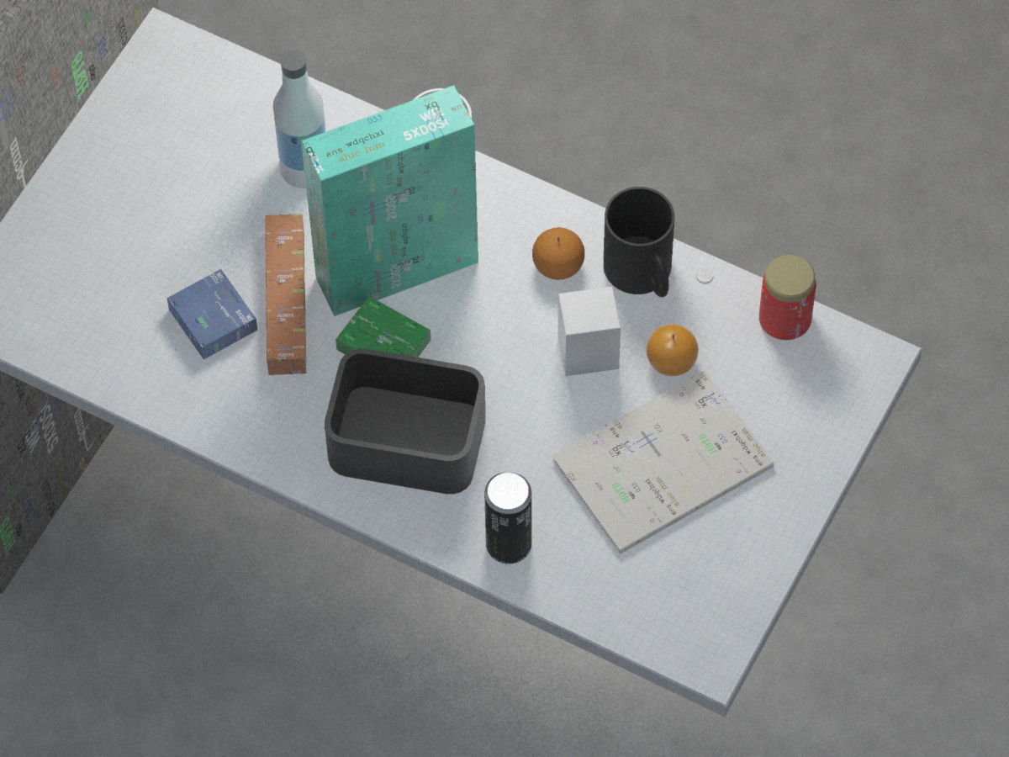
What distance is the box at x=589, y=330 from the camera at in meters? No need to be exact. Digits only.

4.1

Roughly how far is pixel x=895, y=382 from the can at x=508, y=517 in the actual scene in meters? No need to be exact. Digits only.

0.5

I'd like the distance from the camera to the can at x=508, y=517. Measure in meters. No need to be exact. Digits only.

3.9

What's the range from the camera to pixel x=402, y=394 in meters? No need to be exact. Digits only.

4.1

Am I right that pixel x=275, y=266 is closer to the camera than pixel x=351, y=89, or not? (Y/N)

Y

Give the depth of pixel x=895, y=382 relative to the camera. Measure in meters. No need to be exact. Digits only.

4.1

